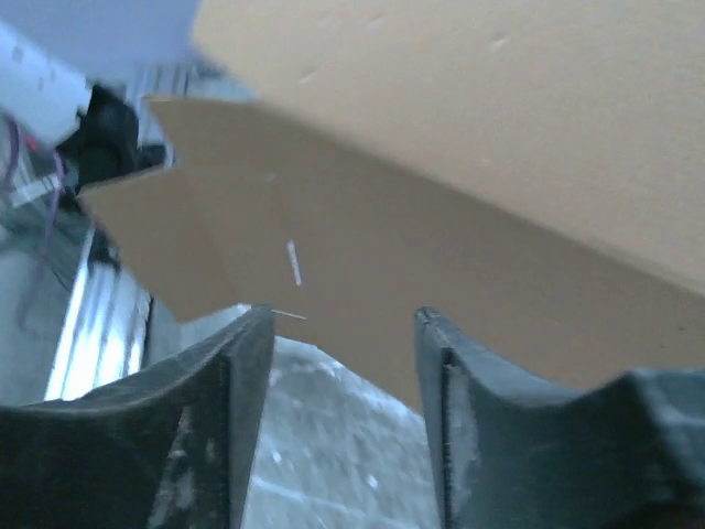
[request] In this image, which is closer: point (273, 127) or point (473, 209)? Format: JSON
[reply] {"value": "point (473, 209)"}
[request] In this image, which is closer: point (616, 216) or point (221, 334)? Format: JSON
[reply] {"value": "point (221, 334)"}
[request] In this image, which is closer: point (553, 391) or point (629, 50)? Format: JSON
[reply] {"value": "point (553, 391)"}
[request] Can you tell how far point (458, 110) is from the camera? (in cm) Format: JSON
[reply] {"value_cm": 16.5}
